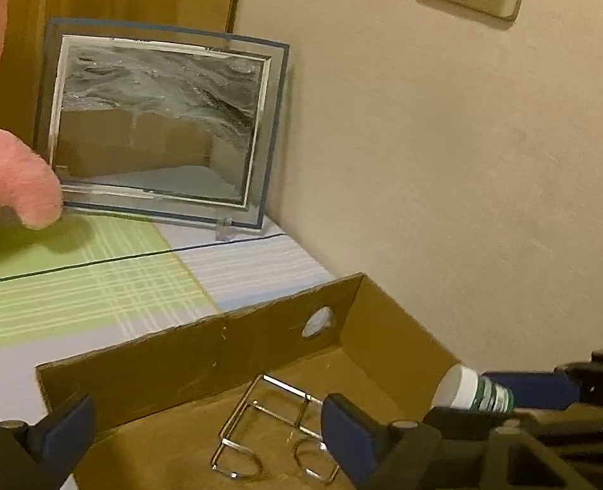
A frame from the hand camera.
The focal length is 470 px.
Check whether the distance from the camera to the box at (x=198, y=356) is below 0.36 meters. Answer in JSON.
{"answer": true}
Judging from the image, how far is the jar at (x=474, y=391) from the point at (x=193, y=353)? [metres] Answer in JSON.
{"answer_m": 0.14}
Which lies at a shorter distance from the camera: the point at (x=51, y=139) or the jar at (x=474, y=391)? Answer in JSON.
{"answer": "jar at (x=474, y=391)"}
